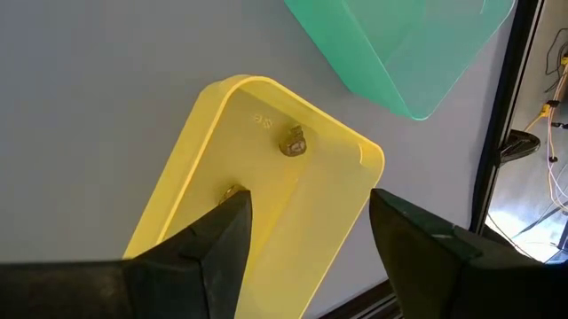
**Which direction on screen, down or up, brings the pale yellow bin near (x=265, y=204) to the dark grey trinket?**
Up.

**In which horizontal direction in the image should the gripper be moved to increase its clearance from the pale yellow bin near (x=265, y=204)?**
Right.

